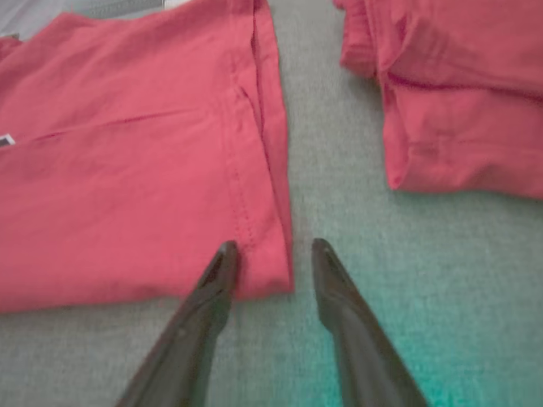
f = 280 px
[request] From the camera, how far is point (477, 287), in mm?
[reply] 93 mm
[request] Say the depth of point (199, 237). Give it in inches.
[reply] 4.5 in
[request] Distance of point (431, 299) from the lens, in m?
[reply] 0.093 m
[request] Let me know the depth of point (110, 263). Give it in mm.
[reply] 111 mm
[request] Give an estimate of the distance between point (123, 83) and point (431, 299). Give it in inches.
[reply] 7.8 in
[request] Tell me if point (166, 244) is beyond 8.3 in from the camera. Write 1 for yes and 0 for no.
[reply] 0
